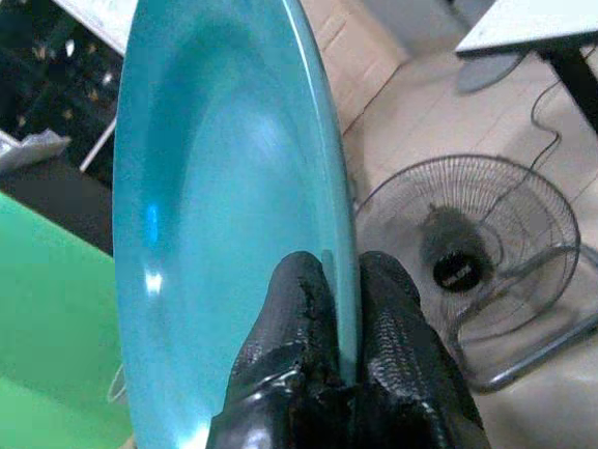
does the camera sit more than 190 cm from the surface at column 589, row 276
(Y/N) N
The surface at column 514, row 21 vs the surface at column 274, row 107, which is nearer the lens? The surface at column 274, row 107
Find the depth of the surface at column 371, row 373. 6.2 cm
Along the viewing direction, how far away is the surface at column 318, row 269? 8.1 cm
